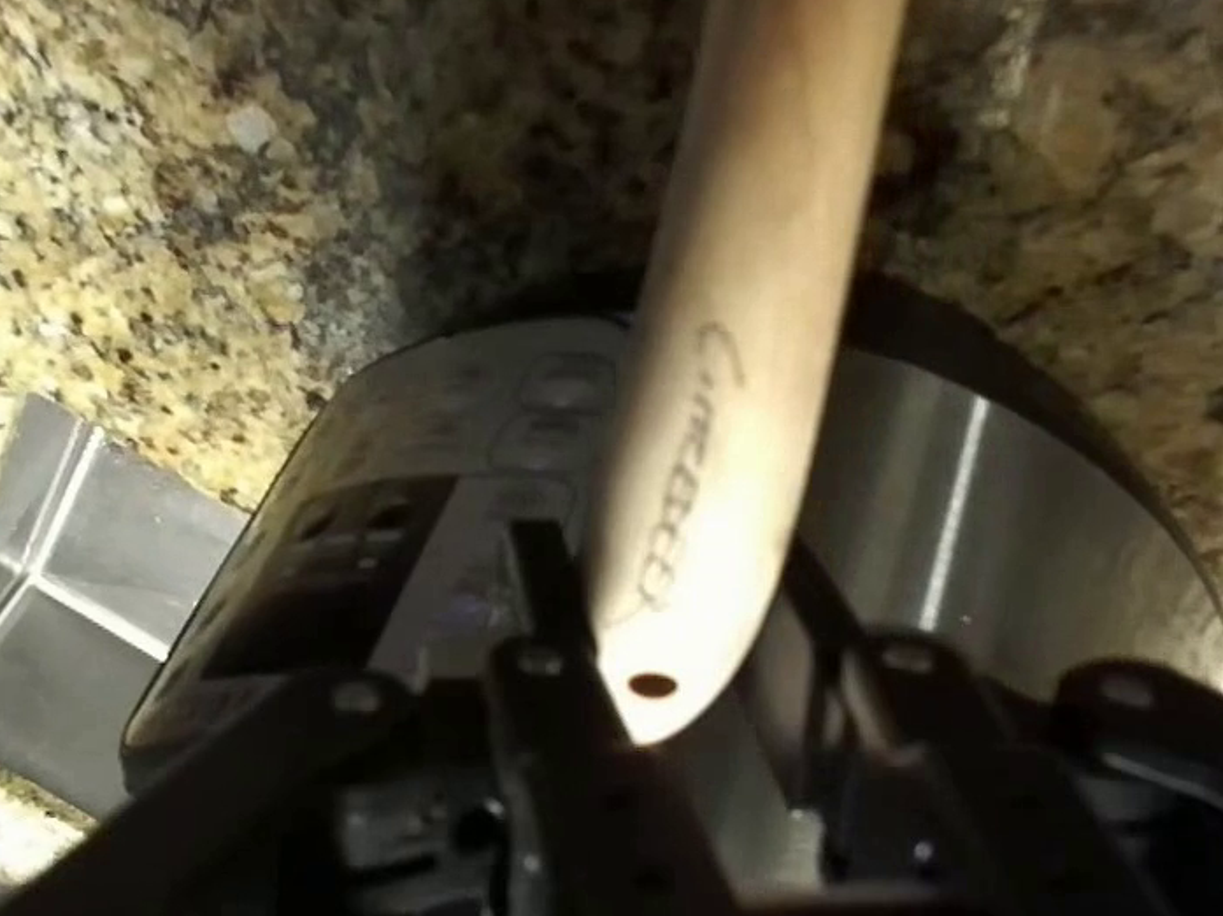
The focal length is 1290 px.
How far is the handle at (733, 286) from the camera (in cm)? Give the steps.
True size ≈ 2.2 cm
Opposite edges: (650, 268), (842, 311)
Size in the image = √((842 - 650)² + (311 - 268)²) = 197 px
Distance = focal length × true size / size in the image = 1290 × 2.2 / 197 = 14.4 cm
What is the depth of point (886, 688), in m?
0.123
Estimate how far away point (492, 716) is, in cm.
12.2
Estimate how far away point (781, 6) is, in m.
0.143
